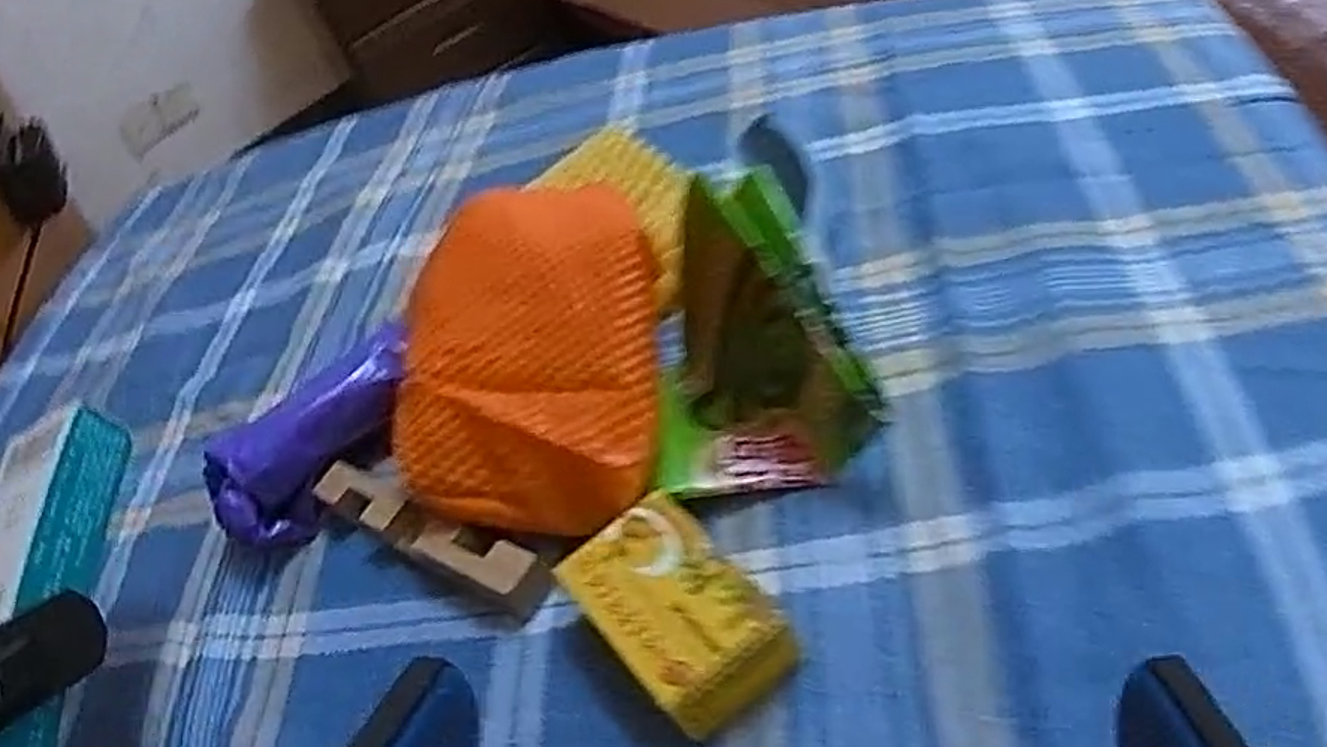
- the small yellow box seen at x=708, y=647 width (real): 2.6 centimetres
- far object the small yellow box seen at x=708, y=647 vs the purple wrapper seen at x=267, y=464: the purple wrapper
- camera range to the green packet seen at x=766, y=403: 20.3 centimetres
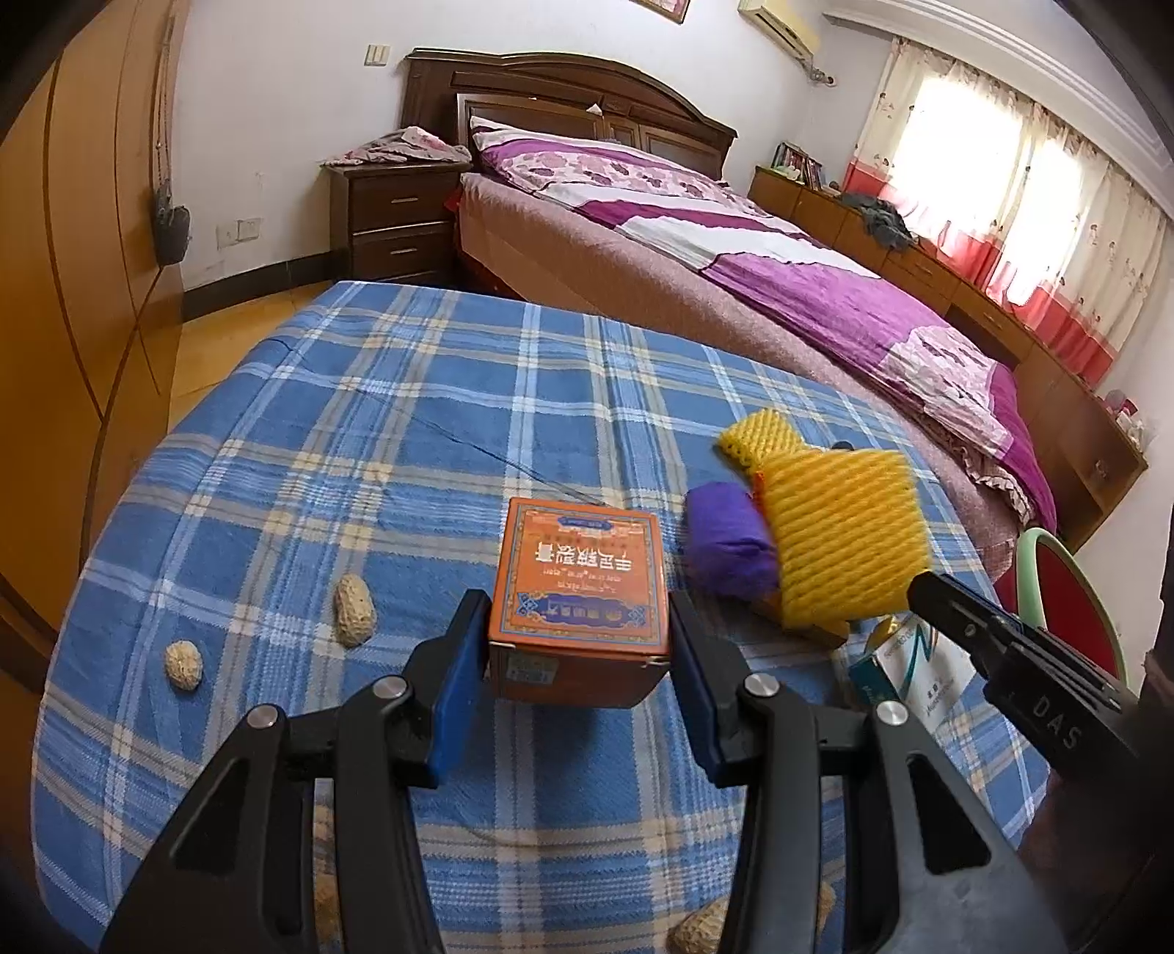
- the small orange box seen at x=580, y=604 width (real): 4.3 centimetres
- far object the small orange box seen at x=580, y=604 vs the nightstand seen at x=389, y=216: the nightstand
